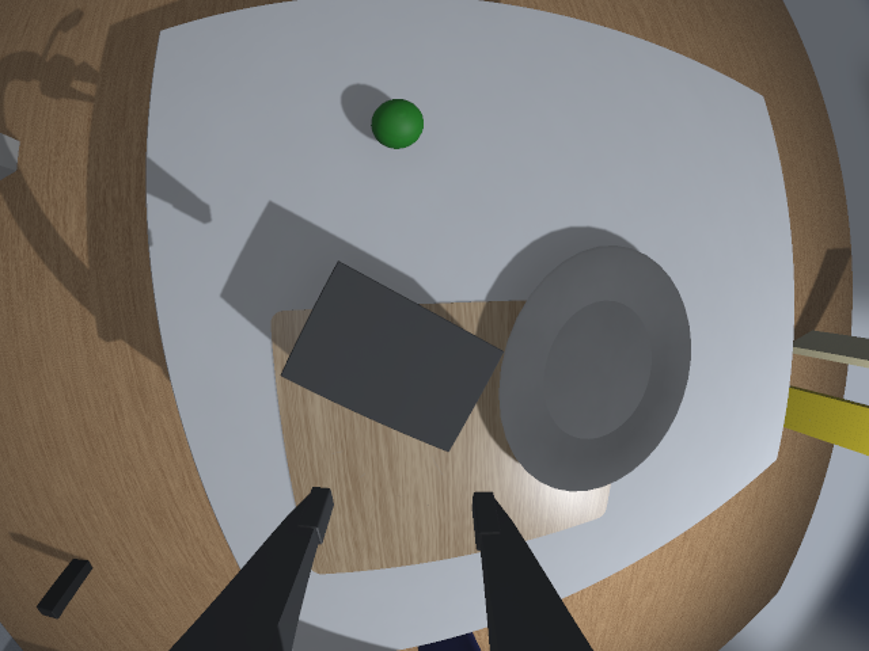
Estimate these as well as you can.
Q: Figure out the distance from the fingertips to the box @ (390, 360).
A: My estimate: 113 millimetres.
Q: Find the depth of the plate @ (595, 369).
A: Roughly 362 millimetres.
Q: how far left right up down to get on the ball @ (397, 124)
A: Just 15 millimetres to the left and 184 millimetres up.
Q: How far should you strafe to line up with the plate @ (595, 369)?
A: Something like 179 millimetres to the right.
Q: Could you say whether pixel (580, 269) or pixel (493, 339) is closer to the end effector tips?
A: I'd say pixel (493, 339).
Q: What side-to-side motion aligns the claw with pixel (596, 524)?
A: Around 218 millimetres to the right.
